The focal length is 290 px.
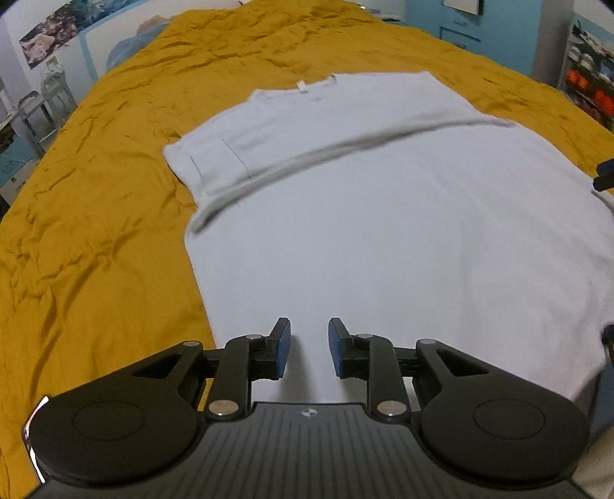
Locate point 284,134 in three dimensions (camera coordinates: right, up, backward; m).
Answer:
(-0.027, 0.163, -0.354)

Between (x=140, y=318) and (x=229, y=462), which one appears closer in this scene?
(x=229, y=462)

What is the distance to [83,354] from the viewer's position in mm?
197

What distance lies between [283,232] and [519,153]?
0.311m

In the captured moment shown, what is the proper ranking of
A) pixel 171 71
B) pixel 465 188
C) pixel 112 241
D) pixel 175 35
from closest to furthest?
pixel 465 188
pixel 112 241
pixel 171 71
pixel 175 35

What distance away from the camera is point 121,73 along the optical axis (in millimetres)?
789

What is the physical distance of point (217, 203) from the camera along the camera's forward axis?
10.94 inches

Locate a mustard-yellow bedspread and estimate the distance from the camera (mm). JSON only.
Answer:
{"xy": [96, 214], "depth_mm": 324}

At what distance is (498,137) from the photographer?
0.970 ft

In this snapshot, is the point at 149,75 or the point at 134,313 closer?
the point at 134,313

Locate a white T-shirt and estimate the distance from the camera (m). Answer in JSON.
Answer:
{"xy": [384, 214], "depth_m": 0.232}

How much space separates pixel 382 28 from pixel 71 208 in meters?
1.189

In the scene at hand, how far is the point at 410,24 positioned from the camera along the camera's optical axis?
5.079ft

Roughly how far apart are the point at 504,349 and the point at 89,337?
34.1 centimetres

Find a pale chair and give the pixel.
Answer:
(42, 103)

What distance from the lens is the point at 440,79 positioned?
1.468 ft

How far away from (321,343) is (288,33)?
41.86 inches

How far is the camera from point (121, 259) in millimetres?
265

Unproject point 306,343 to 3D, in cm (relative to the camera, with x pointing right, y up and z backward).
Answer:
(0.1, -5.2, -16.6)

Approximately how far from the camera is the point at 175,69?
0.792 metres
